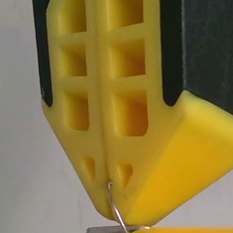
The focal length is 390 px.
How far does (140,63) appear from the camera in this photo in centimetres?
9.0

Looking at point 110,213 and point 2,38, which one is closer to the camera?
point 110,213

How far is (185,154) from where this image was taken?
0.084m

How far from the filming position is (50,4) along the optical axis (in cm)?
10.5

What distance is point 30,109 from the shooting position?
1.964 ft

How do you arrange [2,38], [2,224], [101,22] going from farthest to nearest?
[2,38] > [2,224] > [101,22]

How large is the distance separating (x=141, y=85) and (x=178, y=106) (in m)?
0.011

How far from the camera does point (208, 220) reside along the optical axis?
0.441 m

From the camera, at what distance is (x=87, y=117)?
0.349 feet

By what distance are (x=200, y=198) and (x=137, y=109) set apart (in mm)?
397

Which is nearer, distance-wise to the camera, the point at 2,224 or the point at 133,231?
the point at 133,231

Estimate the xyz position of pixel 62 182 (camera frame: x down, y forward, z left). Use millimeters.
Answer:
(85, 502, 67)

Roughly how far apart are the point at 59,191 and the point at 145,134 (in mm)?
426

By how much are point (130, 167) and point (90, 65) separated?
0.085 ft

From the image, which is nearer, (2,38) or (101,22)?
(101,22)

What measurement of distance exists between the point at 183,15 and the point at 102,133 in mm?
34

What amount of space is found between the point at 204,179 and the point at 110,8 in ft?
0.149

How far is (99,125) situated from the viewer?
9.5 cm

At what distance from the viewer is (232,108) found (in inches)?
3.39

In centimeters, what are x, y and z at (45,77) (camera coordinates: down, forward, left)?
(-1.0, 10.9, 1.9)

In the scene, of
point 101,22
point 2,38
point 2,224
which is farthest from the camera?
point 2,38

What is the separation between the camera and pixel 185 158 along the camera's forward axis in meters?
0.085

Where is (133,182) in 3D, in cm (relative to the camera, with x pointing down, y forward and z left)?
(1.5, 8.9, -0.4)
